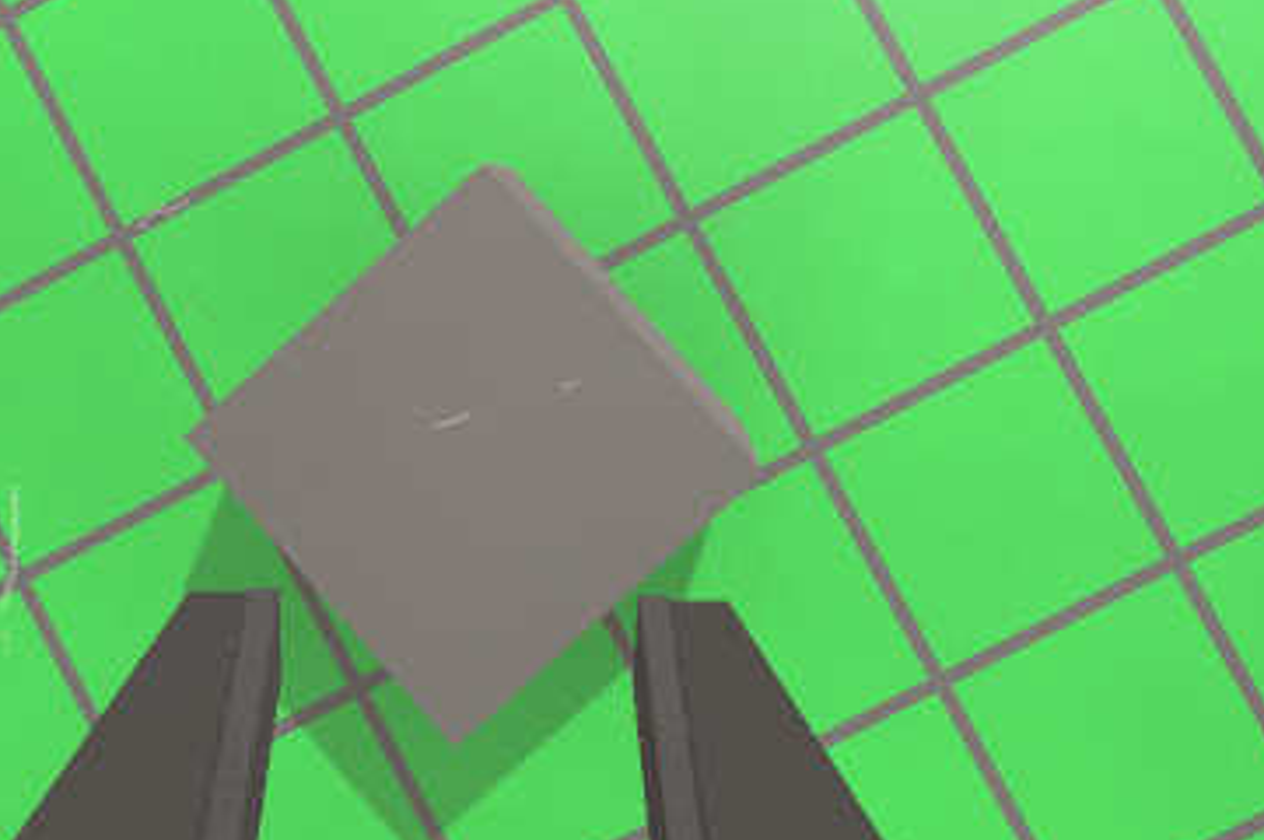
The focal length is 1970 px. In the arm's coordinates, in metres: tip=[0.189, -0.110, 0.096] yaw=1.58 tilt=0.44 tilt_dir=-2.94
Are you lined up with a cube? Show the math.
Cube: at (477, 449)
Spot straight below the gripper: (506, 520)
Error right in the image: about -0.002 m
Error up in the image: about 0.006 m
Image right, in the arm's axes = (cos(yaw), sin(yaw)) = (cos(1.58), sin(1.58)) = (-0.009, 1.000)
Image up, in the arm's axes = (-sin(yaw), cos(yaw)) = (-1.000, -0.009)
Move = error right * image right + error up * image up = -0.002 * (-0.009, 1.000) + 0.006 * (-1.000, -0.009) = (-0.006, -0.002) m
Target = tip + move = (0.189, -0.110) + (-0.006, -0.002) = (0.183, -0.112) m
Distance to move = sqrt((-0.006)^2 + (-0.002)^2) = 0.006 m
Lined up (within 0.02 m)? 0.006 < 0.02, so yes
